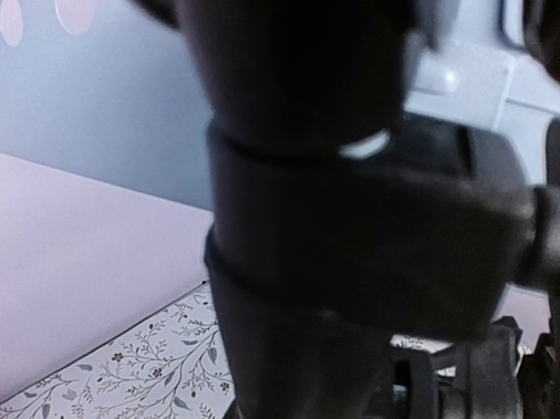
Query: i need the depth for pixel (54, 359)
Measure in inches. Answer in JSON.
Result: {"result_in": 19.6}
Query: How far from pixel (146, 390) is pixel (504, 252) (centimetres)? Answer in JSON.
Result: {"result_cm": 56.7}
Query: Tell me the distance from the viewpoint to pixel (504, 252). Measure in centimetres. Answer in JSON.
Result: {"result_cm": 3.4}
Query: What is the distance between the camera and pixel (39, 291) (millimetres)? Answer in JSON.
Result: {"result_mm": 449}
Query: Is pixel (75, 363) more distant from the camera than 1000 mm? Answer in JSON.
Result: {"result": false}
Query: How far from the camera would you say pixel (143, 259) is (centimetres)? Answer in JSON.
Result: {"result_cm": 57.1}
